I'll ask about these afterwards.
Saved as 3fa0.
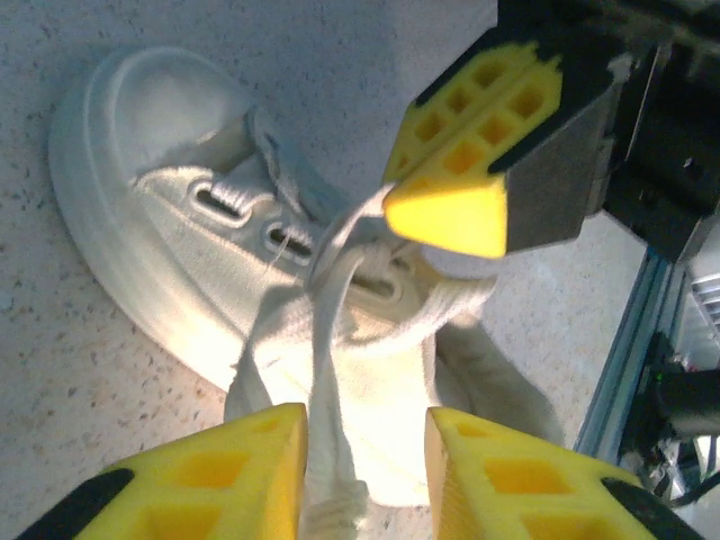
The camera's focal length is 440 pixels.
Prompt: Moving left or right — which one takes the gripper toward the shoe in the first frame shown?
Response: left

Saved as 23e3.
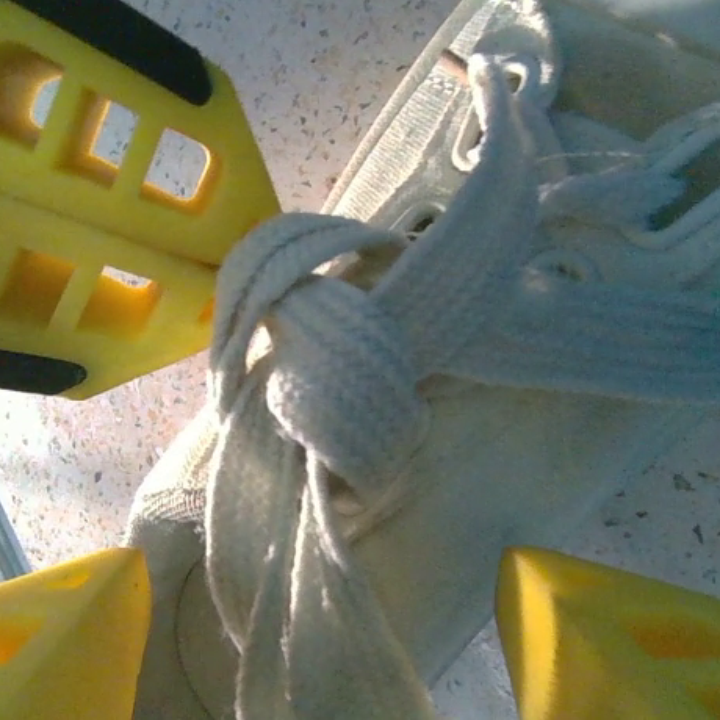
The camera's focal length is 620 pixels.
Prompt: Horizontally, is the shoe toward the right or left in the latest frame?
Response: right

